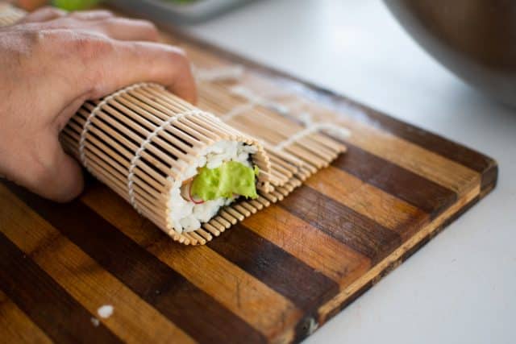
Input: how wide would u say the sushi roll is
Use centimeters.
Output: 6.3 cm
Input: From where this photo was taken, how far away is the sushi roll? Use centimeters.
Output: 49.0 cm
